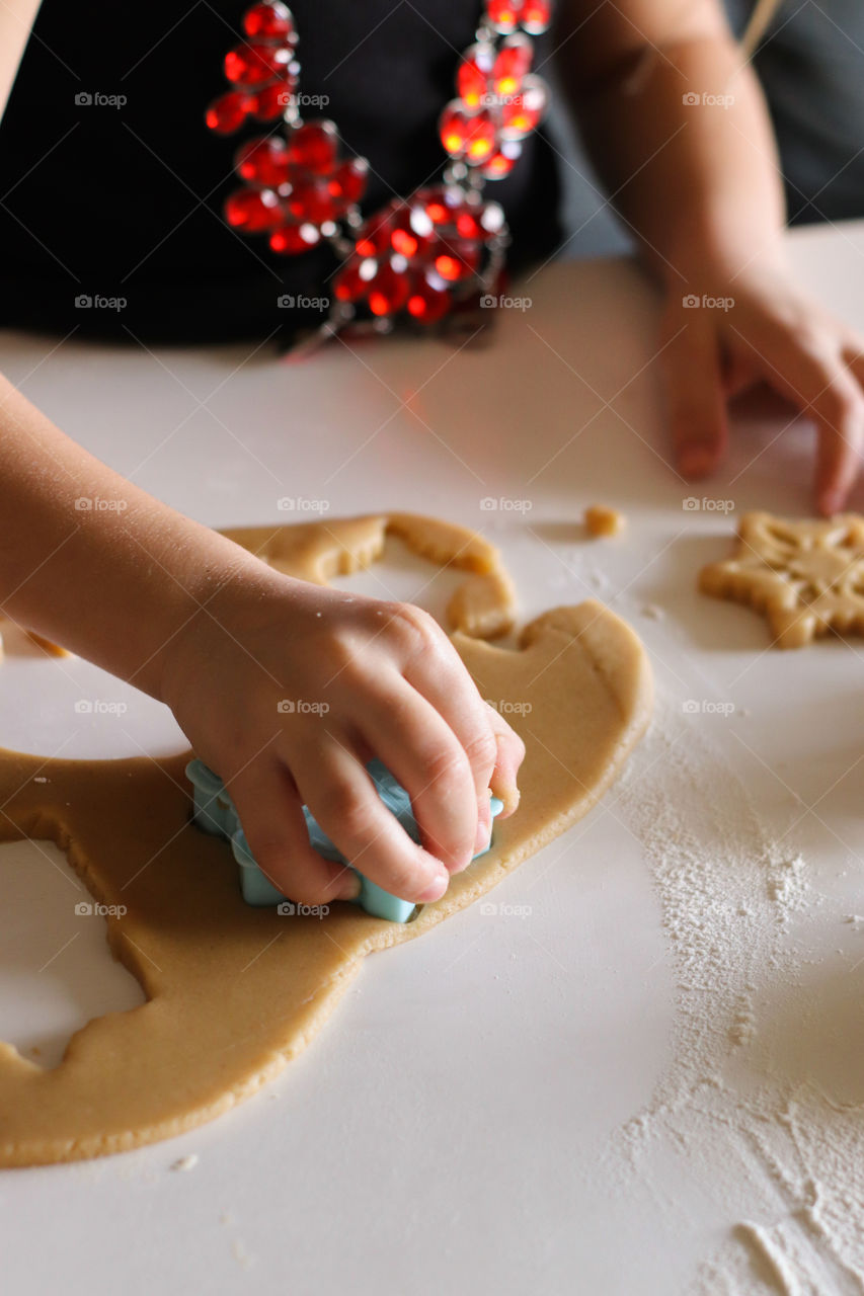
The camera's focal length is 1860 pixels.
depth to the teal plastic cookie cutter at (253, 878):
440 mm
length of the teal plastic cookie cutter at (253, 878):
70 mm
